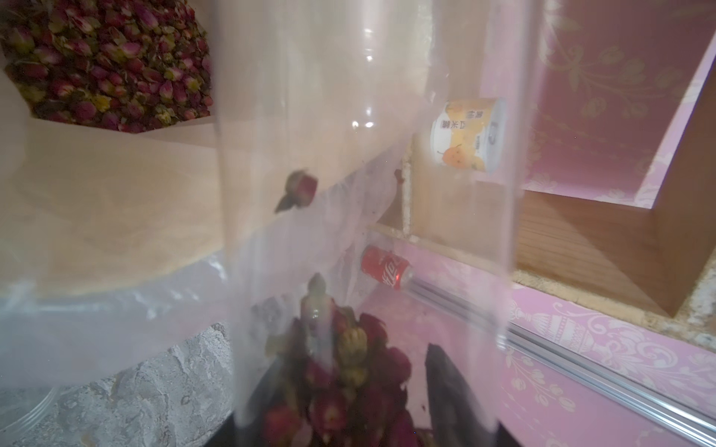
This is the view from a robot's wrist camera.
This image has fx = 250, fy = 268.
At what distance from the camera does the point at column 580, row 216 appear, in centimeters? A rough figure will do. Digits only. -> 29
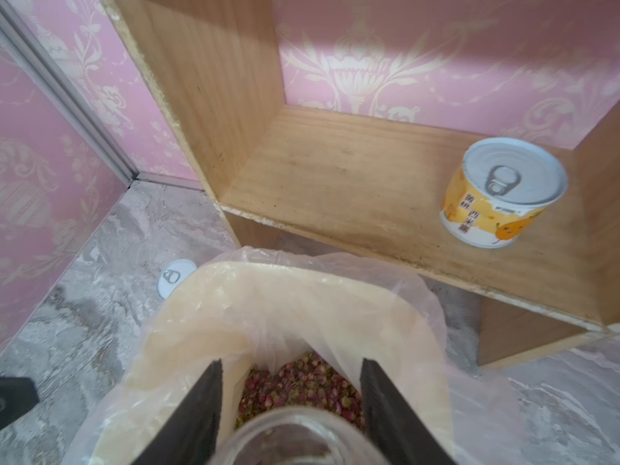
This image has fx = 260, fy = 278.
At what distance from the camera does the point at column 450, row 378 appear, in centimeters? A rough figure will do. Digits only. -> 17
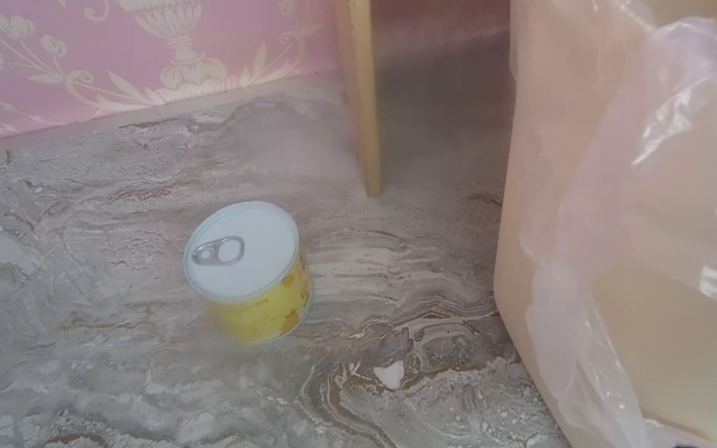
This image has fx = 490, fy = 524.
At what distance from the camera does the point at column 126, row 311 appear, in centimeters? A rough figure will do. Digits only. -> 40
